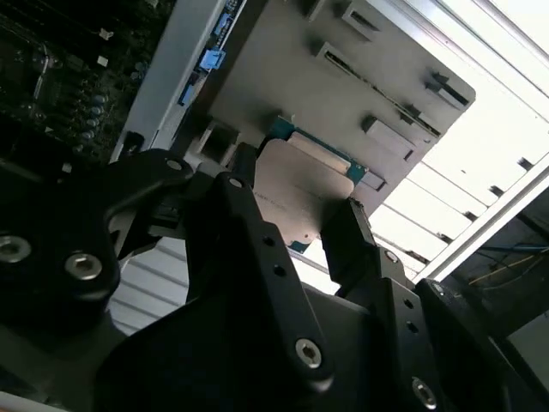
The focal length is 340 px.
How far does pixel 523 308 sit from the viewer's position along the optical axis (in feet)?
4.38

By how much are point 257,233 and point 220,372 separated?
0.115ft

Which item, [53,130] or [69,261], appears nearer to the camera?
[69,261]

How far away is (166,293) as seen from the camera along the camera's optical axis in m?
0.46

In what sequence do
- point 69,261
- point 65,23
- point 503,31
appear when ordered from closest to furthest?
point 69,261 < point 65,23 < point 503,31

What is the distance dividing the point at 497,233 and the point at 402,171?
1.30 meters

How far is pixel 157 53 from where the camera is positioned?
0.16 m

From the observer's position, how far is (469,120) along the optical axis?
0.35m

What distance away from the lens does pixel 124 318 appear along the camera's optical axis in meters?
0.48

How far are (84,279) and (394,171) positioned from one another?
1.151 feet

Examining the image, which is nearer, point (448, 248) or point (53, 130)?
point (53, 130)

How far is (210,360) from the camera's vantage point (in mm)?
62

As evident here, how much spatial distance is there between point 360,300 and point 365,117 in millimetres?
268

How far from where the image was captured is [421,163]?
37.1 centimetres

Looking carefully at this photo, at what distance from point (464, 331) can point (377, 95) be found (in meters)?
0.28

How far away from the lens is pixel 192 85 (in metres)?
0.19

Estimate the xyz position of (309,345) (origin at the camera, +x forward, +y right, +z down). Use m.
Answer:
(0.063, 0.007, 0.026)

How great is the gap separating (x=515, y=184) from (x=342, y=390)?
0.42m

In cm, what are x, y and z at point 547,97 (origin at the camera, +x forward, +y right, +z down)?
(33.7, 27.6, -10.7)

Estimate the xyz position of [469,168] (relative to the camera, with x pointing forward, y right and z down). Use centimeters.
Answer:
(37.4, 21.8, -4.0)

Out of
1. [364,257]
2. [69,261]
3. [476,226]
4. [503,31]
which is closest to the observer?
[69,261]

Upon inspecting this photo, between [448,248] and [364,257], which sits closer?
[364,257]

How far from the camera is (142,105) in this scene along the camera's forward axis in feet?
0.55
